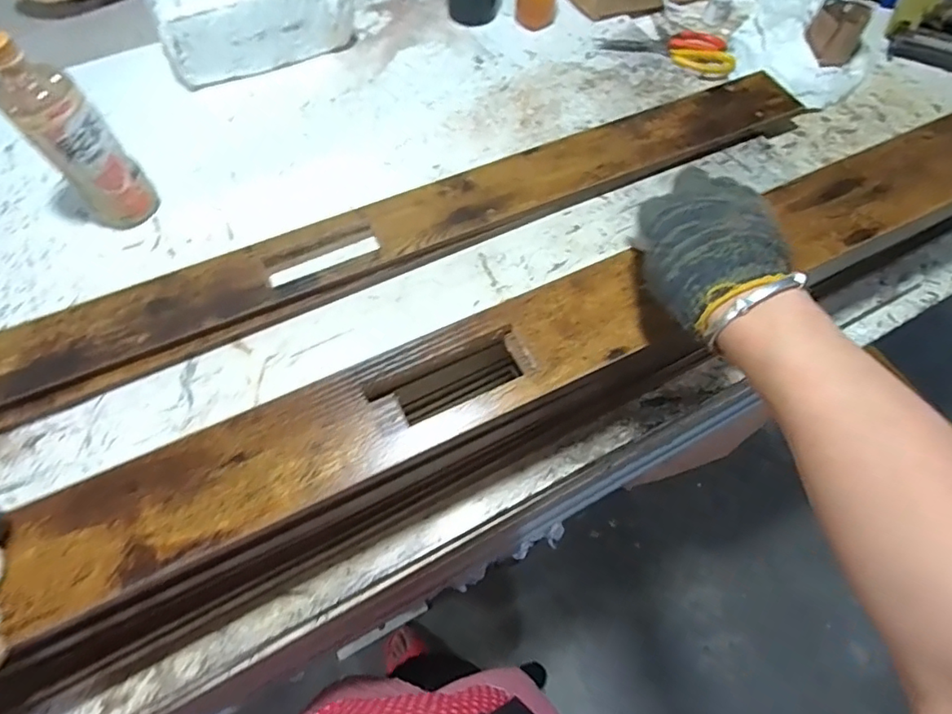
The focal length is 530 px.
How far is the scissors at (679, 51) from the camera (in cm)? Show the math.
Edge pixels: (603, 40), (729, 73)
Real span across the line of sight ≈ 19.3 cm
Span in pixels = √((729 − 603)² + (73 − 40)²) = 130 px
Depth = focal length × real span ÷ span in pixels = 530 × 19.3 ÷ 130 = 78.7 cm
